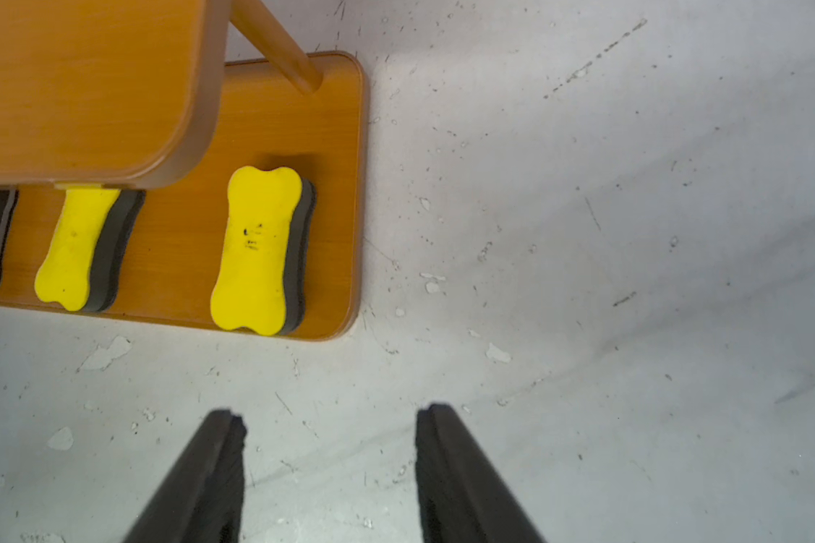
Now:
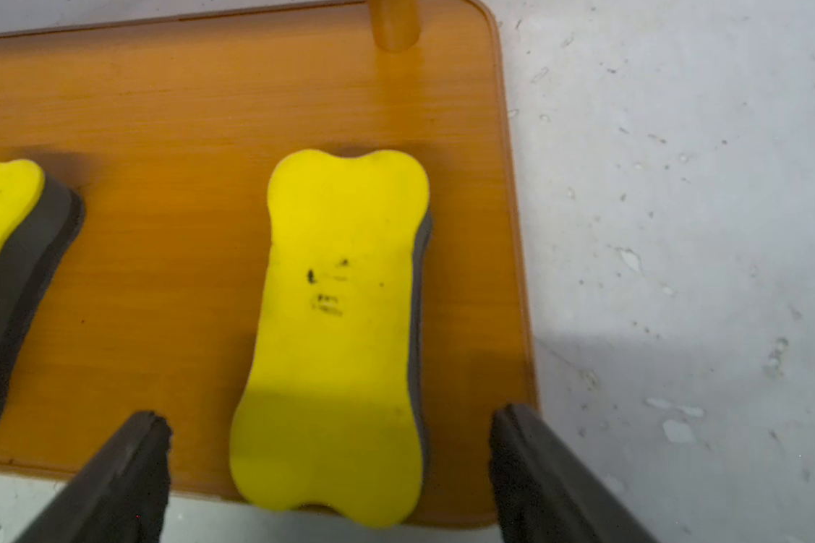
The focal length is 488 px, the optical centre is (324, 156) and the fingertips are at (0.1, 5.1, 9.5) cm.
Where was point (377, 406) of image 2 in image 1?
[269, 289]
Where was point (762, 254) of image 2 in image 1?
[491, 198]
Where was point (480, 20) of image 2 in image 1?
[355, 70]
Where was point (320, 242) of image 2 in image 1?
[250, 215]
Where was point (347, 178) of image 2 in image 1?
[264, 182]
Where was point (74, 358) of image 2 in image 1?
[147, 267]
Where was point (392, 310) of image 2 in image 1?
[279, 248]
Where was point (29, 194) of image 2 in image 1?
[115, 190]
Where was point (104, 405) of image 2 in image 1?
[162, 289]
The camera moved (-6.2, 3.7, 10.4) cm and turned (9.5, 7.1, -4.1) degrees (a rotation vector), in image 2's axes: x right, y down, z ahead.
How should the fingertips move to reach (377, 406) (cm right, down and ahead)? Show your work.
In image 1: (269, 289)
Lens distortion: small
Without the rotation = (269, 289) rotated by (-9.5, -7.1, 4.1) degrees = (188, 378)
Disparity in x = 188 − 377 = -189 px
Pixels from centre = 188 − 324 = -136 px
Depth = (focal length × move right − pixels from centre × move ahead) ÷ disparity = (488 × (-6.2) − (-136) × 10.4) ÷ (-189) = (-3025.6 − (-1414.4)) ÷ (-189) = -1611.2 ÷ (-189) = 8.5 cm
Right of the camera ≈ 0.9 cm
Down from the camera ≈ 4.1 cm
Offset = (right, down, depth) − fingertips = (0.9, 4.1, 8.5) − (0.1, 5.1, 9.5) = (0.8, -1.0, -1.0) cm
Between the fingers? maybe
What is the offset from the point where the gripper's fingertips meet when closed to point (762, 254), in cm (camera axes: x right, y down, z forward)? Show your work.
In image 1: (491, 198)
Lens distortion: small
Without the rotation = (491, 198) rotated by (-9.5, -7.1, 4.1) degrees = (423, 288)
Disparity in x = 423 − 762 = -339 px
Pixels from centre = 423 − 324 = 99 px
Depth = (focal length × move right − pixels from centre × move ahead) ÷ disparity = (488 × (-6.2) − 99 × 10.4) ÷ (-339) = (-3025.6 − 1029.6) ÷ (-339) = -4055.2 ÷ (-339) = 12.0 cm
Right of the camera = (x − centre x) × depth ÷ focal length = (762 − 324) × 12.0 ÷ 488 = 10.8 cm
Down from the camera = (y − centre y) × depth ÷ focal length = (254 − 156) × 12.0 ÷ 488 = 2.4 cm
Offset = (right, down, depth) − fingertips = (10.8, 2.4, 12.0) − (0.1, 5.1, 9.5) = (10.7, -2.7, 2.5) cm
Between the fingers? no
